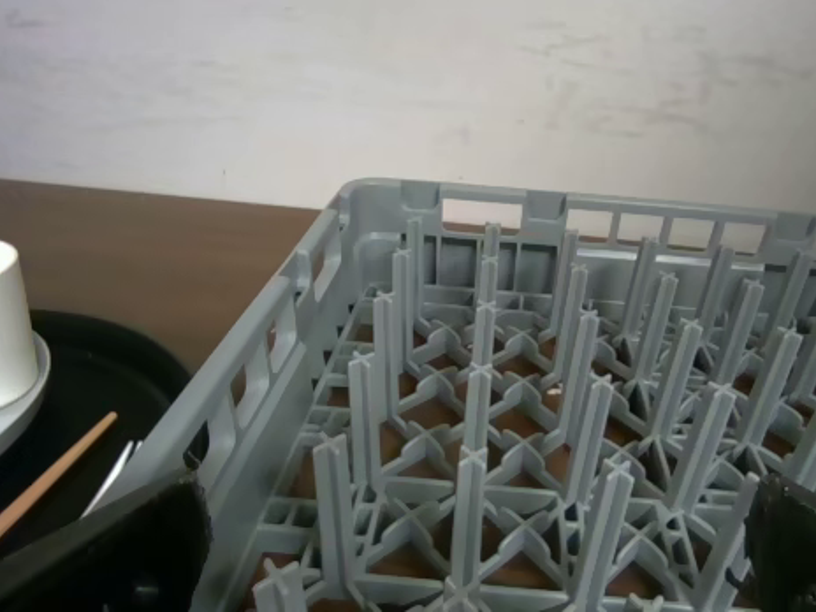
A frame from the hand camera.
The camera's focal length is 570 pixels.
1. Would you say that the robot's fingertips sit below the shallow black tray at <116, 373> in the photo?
yes
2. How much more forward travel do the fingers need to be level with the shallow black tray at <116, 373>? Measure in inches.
approx. 9.4 inches
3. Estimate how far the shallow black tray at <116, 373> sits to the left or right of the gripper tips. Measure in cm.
left by 23.5 centimeters
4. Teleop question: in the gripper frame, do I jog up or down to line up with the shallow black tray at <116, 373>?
down
